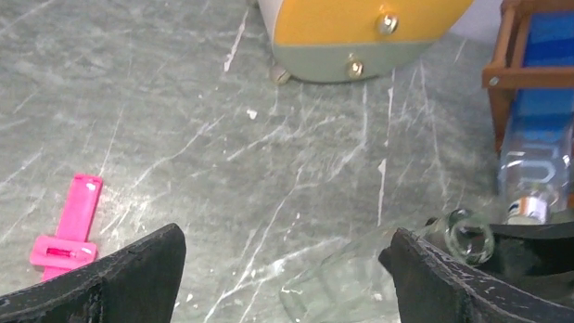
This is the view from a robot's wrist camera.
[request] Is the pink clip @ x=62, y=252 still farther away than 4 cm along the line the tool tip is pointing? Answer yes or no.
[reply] Yes.
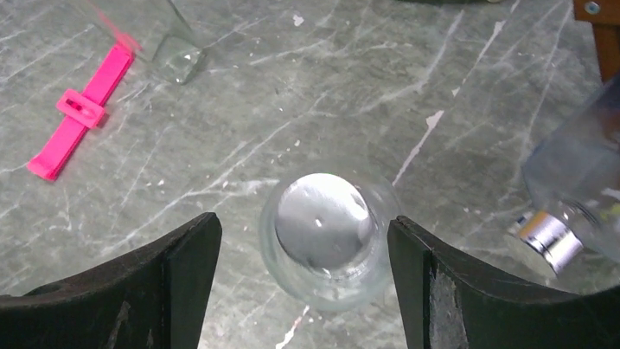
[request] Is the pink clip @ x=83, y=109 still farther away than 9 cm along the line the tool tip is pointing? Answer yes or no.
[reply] Yes.
